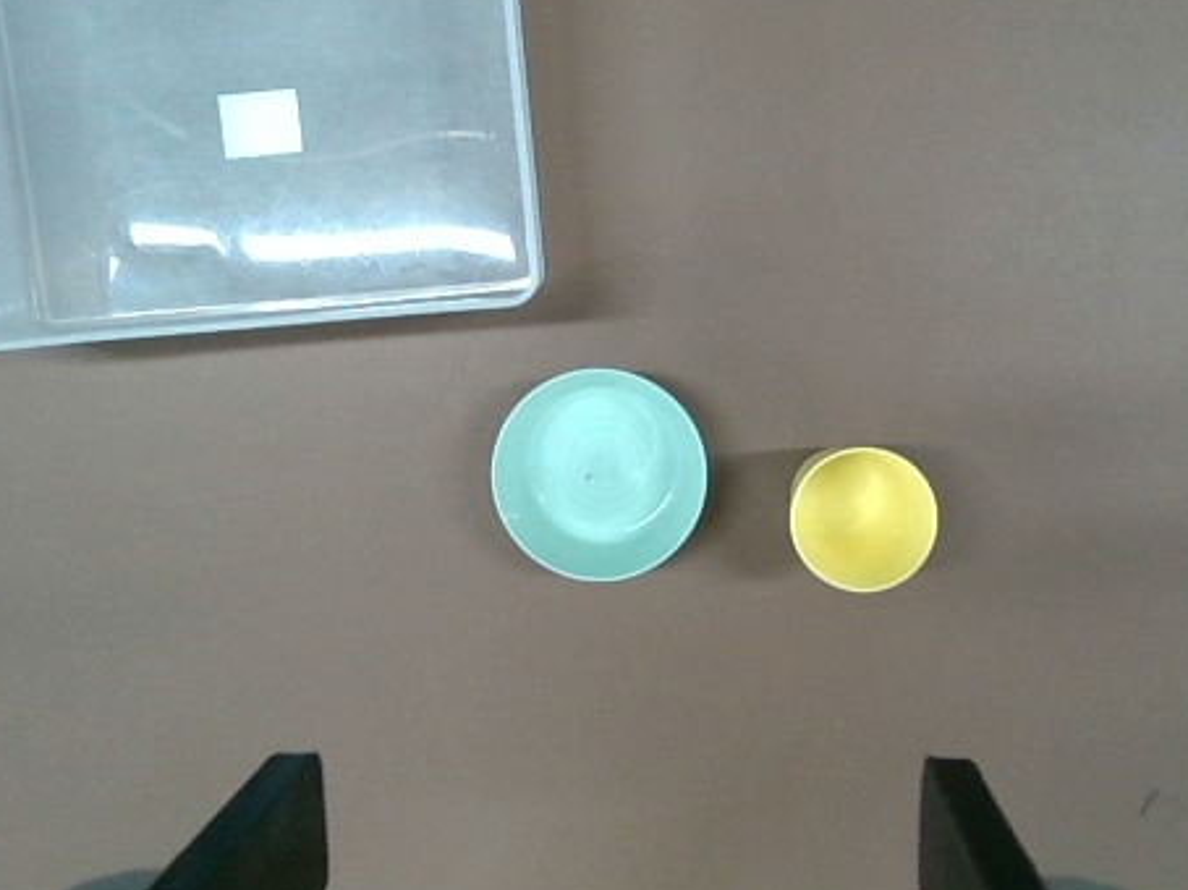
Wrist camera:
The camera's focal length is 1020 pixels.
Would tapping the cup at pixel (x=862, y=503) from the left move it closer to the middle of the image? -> no
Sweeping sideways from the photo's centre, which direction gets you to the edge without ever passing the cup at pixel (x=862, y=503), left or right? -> left
